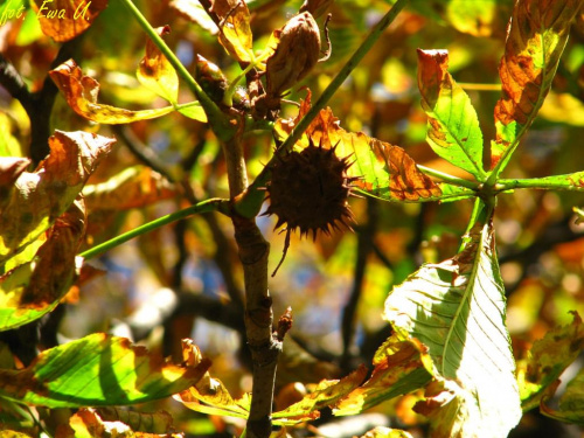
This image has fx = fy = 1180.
**Does the spiky chestnut husk measure wider than 2.6in across? (Y/N)**
N

**How far is the green leaf @ (x=449, y=115) from where the picture was taken? Measure in inches.**
26.8in

